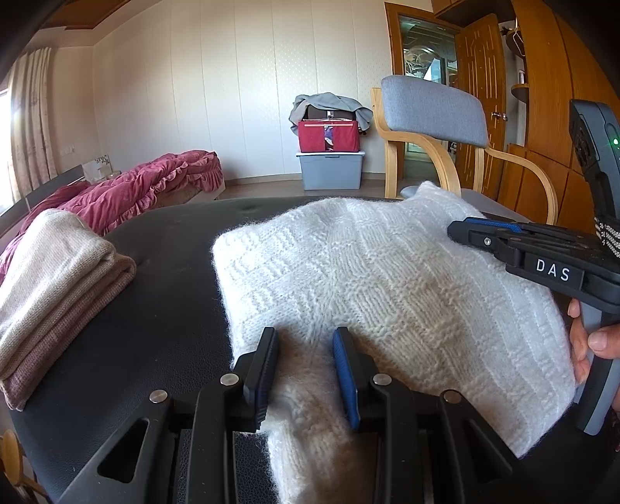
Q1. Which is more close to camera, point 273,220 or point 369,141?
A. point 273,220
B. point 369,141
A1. A

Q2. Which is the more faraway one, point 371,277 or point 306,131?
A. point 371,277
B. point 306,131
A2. B

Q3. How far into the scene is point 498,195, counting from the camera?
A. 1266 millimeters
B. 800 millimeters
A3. A

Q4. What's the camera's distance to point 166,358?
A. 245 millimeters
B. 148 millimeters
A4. B

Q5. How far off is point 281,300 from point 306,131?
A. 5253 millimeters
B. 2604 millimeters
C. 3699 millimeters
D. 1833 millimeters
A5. D

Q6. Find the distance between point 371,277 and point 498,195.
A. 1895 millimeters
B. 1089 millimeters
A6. A

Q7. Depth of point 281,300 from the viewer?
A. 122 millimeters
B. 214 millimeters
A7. A

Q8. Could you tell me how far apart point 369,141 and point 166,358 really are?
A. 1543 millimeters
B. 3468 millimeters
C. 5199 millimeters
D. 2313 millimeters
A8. D

